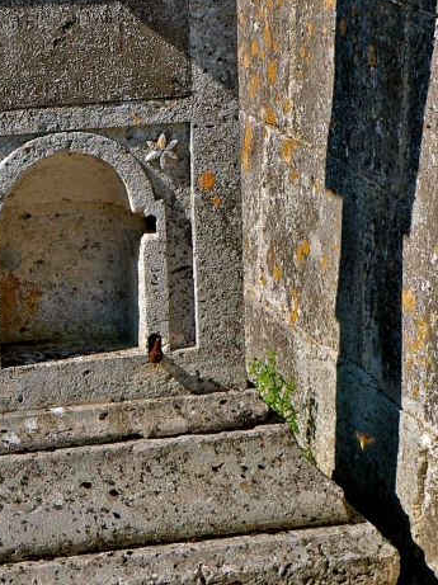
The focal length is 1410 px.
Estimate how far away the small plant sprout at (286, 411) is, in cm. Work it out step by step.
Edge pixels: (252, 360), (314, 461)
Actual size ≈ 32.6 cm
Size in the image = √((314 − 252)² + (461 − 360)²) = 119 px
Distance from the camera = focal length × actual size ÷ size in the image = 1410 × 32.6 ÷ 119 = 386.3 cm
